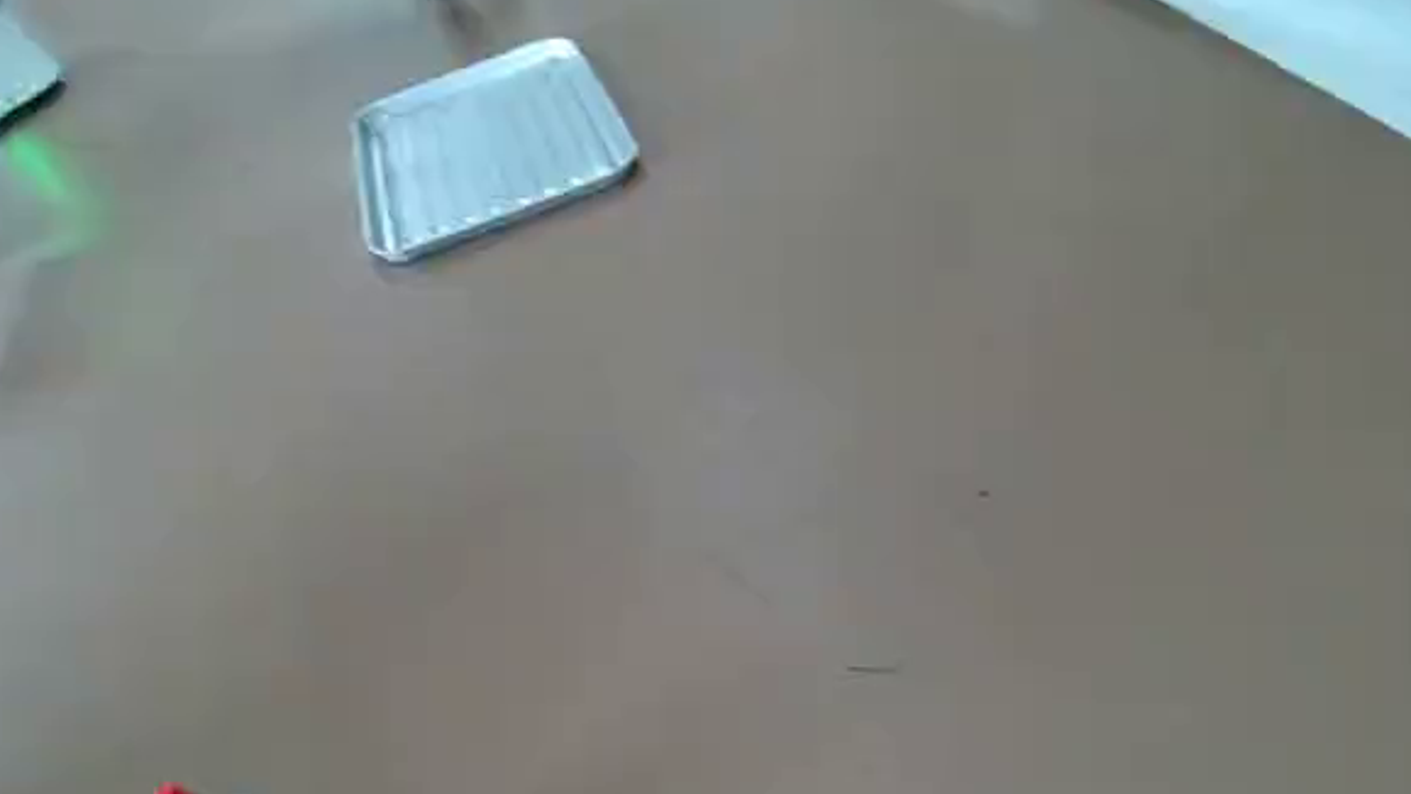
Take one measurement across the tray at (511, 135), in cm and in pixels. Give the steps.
Actual size ≈ 20.1 cm
Edge pixels: (360, 192), (611, 101)
Size in pixels = sqrt((611 - 360)^2 + (192 - 101)^2) = 267 px
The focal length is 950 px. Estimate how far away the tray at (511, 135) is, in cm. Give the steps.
Depth = focal length * actual size / size in pixels = 950 * 20.1 / 267 = 71.5 cm
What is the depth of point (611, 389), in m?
0.515
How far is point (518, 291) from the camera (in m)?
0.596
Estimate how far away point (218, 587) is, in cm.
48.6
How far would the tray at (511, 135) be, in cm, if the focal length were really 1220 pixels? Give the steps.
Depth = focal length * actual size / size in pixels = 1220 * 20.1 / 267 = 91.8 cm
